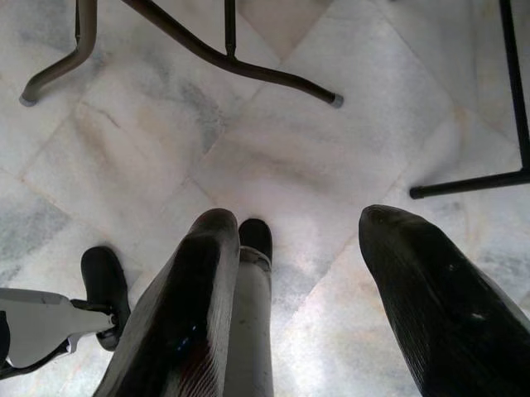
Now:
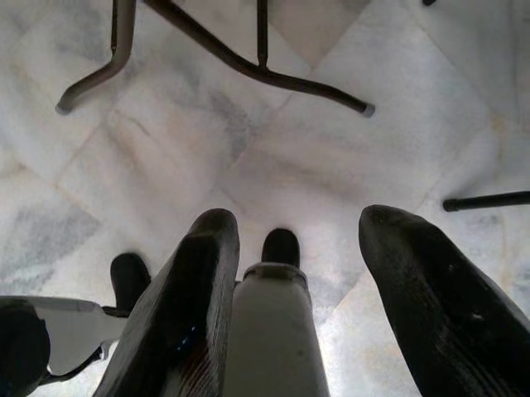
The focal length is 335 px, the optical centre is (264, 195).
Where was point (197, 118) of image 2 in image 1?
[168, 110]
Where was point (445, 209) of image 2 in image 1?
[412, 197]
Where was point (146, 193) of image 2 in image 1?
[116, 186]
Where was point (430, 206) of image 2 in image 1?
[397, 193]
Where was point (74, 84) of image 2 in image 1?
[38, 74]
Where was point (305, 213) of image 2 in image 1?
[277, 203]
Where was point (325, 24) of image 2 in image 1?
[294, 16]
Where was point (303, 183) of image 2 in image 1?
[275, 173]
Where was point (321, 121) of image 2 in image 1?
[292, 113]
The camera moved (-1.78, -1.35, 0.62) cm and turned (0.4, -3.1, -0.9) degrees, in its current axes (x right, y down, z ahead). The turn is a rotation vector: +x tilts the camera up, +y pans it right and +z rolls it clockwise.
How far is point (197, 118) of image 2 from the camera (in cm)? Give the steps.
In image 1: (168, 110)
Lens distortion: small
Corrected for the turn = (168, 110) rotated by (-0.4, 3.1, 0.9) degrees = (189, 112)
Shift in x = 189 - 197 = -8 px, too small to triangulate
Depth by eye ≈ 65.3 cm
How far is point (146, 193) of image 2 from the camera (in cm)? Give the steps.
In image 1: (116, 186)
Lens distortion: small
Corrected for the turn = (116, 186) rotated by (-0.4, 3.1, 0.9) degrees = (137, 186)
Shift in x = 137 - 146 = -9 px, too small to triangulate
Depth by eye ≈ 64.6 cm
